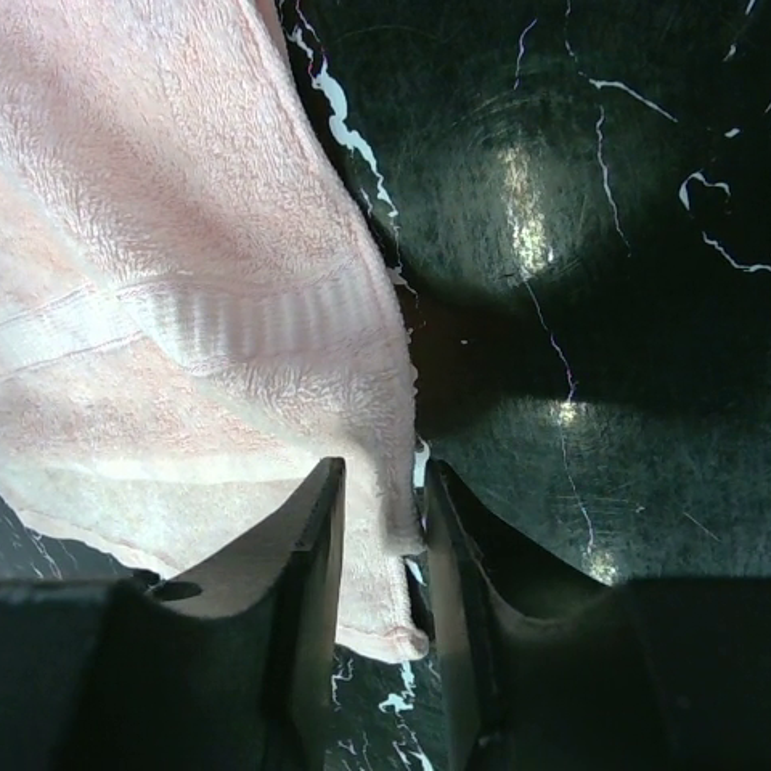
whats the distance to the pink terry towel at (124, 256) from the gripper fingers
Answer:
Roughly 3.9 in
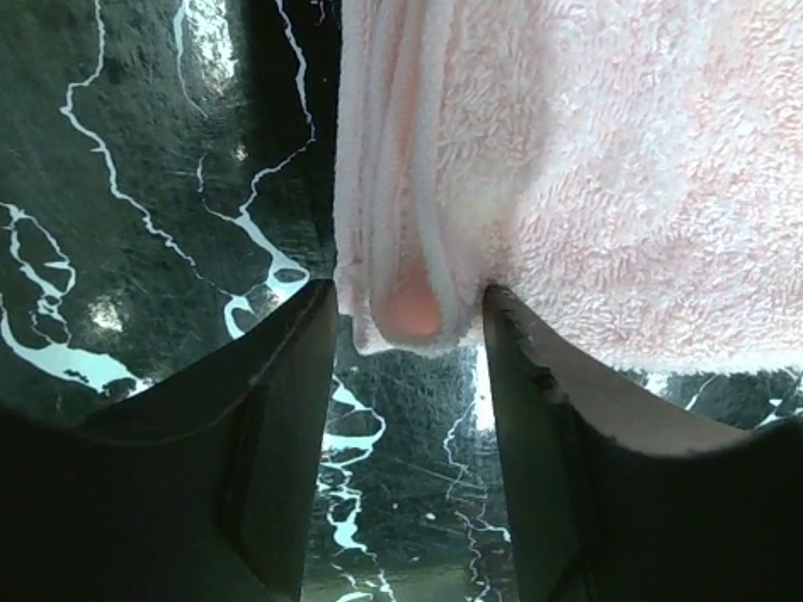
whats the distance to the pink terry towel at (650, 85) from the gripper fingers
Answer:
Roughly 2.7 in
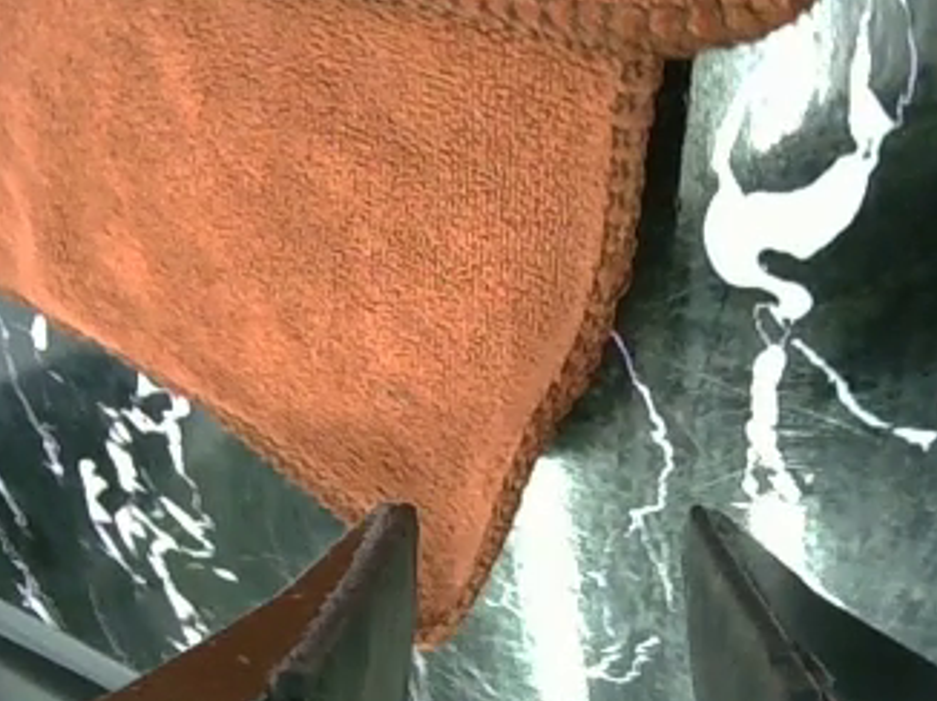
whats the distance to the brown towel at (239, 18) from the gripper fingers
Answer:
Roughly 3.5 in
